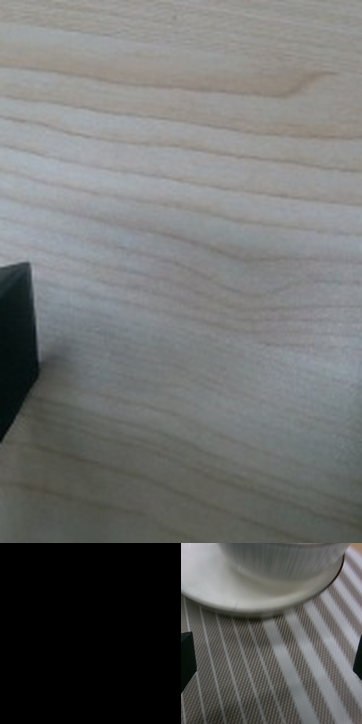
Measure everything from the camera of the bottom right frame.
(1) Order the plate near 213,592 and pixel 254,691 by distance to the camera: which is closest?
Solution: pixel 254,691
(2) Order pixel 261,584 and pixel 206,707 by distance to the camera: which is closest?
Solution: pixel 206,707
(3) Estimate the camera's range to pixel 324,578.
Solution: 15.5 cm
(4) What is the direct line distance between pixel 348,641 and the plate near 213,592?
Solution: 13.2 cm
